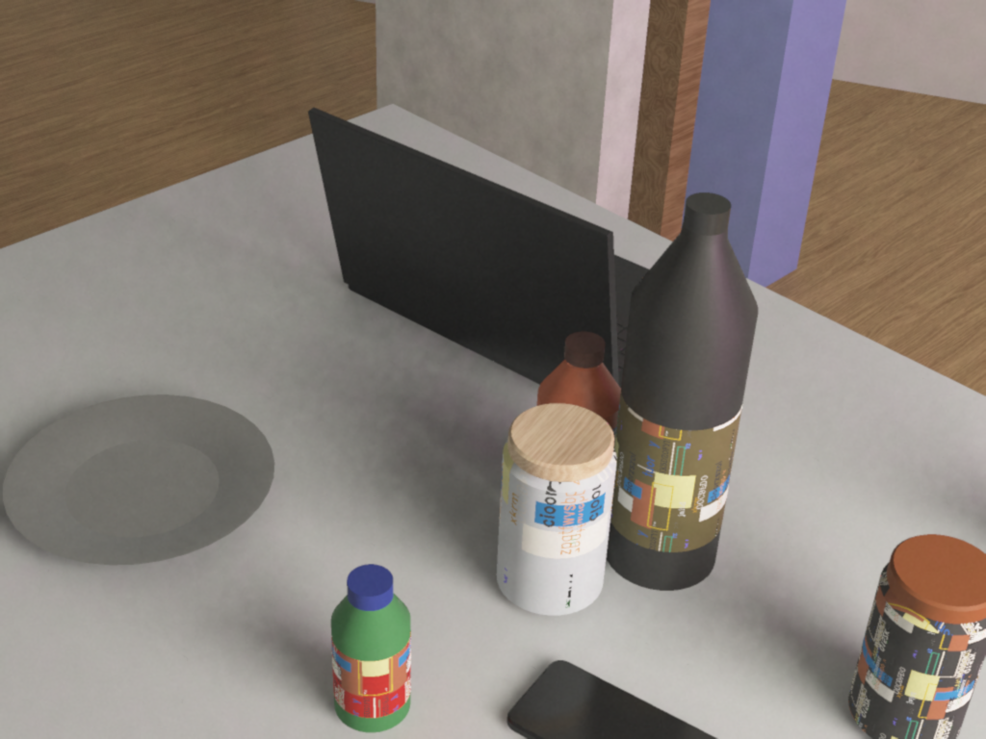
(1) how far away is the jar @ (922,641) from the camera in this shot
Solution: ~0.90 m.
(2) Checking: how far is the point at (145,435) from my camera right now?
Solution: ~1.21 m.
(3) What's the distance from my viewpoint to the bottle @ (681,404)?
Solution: ~0.98 m.
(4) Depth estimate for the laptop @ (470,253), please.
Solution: ~1.24 m.
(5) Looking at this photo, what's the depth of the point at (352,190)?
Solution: ~1.30 m.
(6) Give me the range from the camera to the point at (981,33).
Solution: ~3.69 m.
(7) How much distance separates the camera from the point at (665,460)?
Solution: ~1.01 m.
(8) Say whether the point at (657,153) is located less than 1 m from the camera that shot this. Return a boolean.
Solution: False
